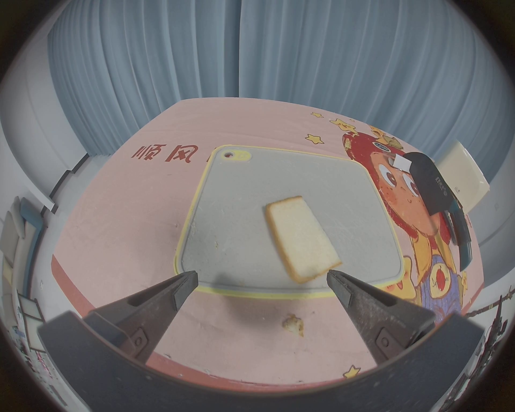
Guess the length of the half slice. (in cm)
About 8 cm
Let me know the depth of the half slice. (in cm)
About 12 cm
